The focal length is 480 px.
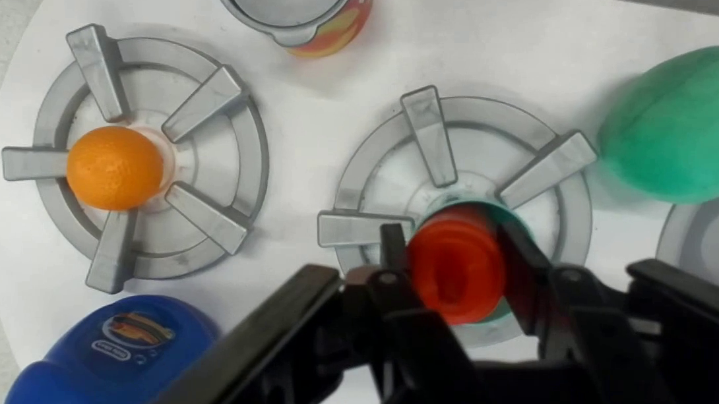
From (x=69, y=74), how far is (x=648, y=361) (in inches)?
11.72

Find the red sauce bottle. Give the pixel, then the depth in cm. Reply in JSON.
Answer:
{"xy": [454, 268], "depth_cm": 16.4}

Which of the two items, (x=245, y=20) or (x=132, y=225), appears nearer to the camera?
(x=245, y=20)

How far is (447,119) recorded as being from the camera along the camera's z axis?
0.248m

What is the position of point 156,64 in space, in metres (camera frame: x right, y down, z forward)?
(-0.110, -0.075, 0.266)

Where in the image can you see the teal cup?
(502, 308)

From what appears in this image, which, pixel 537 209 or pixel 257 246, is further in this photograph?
pixel 257 246

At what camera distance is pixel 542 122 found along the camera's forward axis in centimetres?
24.0

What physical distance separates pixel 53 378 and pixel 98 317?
0.162ft

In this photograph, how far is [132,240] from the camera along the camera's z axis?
27.1cm

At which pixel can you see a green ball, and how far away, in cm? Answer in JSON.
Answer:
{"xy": [696, 124], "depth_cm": 19.0}

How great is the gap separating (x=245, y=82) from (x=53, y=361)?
161mm

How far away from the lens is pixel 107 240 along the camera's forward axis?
0.265m

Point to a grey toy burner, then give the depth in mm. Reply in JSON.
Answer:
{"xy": [361, 229], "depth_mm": 242}

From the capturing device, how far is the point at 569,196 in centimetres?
24.6

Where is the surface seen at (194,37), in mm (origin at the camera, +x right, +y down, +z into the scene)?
(-91, -91, 270)

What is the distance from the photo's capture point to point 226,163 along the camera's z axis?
268mm

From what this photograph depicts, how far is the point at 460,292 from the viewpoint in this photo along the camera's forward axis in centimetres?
16.3

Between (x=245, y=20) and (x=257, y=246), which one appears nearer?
(x=245, y=20)

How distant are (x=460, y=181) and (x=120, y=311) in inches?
7.36

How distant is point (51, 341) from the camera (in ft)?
0.980
